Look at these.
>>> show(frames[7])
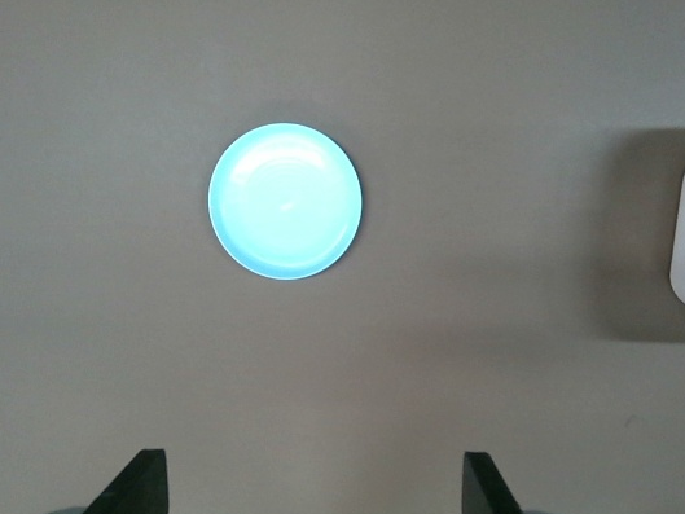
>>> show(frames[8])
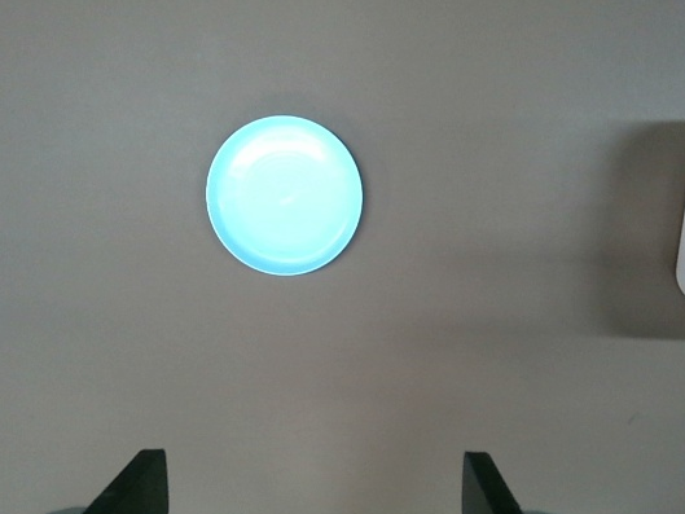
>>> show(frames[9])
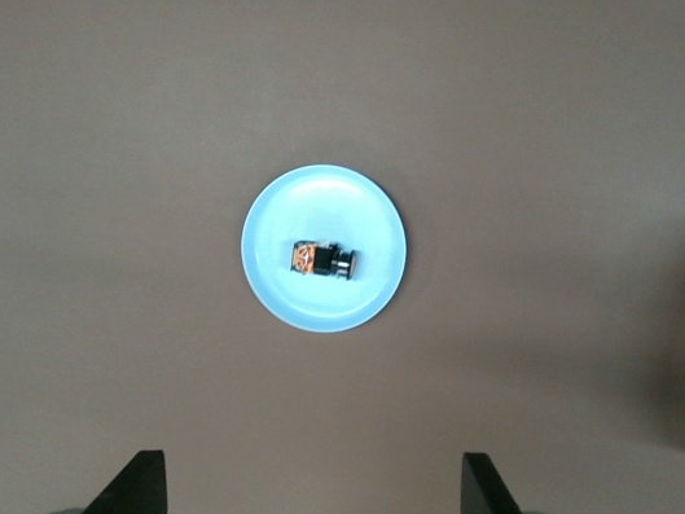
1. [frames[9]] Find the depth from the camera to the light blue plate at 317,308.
0.580 metres.
